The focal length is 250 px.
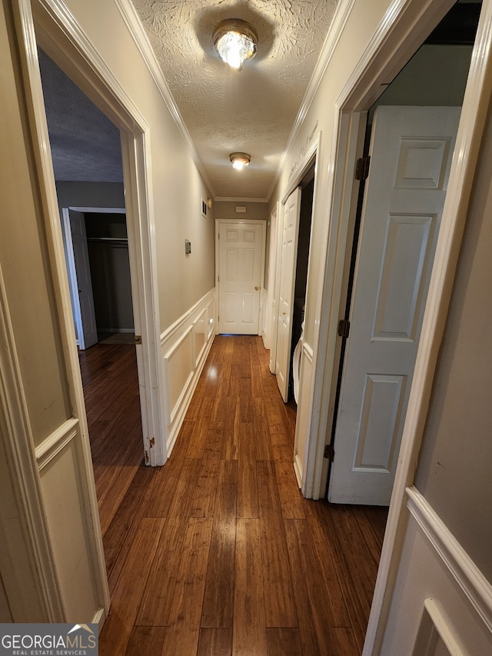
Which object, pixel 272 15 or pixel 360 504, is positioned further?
pixel 360 504

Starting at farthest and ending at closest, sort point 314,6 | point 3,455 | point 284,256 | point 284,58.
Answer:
point 284,256, point 284,58, point 314,6, point 3,455

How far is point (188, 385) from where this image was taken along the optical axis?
2.56 metres

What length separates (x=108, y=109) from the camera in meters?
1.14

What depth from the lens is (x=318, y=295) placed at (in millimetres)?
1344

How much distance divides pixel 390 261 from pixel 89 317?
15.0ft

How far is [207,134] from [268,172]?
1.17 meters

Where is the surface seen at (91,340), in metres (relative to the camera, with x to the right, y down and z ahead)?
(-2.66, 0.21, 4.32)

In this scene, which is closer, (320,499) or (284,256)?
(320,499)

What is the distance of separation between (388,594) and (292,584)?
0.58 m

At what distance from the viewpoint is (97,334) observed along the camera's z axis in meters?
4.64

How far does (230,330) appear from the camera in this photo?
507cm

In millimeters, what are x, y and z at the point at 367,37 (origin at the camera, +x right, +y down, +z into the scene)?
(436, -1039, 902)

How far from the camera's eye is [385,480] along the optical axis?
148 centimetres

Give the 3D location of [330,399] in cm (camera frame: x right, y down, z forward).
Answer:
(47, 40, 141)

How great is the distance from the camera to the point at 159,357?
1646 mm

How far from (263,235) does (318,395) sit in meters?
3.79

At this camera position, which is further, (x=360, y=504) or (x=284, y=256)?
(x=284, y=256)

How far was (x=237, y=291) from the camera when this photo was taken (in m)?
4.86

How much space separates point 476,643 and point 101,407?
276 centimetres

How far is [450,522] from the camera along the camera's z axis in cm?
55

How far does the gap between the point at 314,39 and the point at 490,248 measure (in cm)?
149

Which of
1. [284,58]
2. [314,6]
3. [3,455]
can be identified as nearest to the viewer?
[3,455]
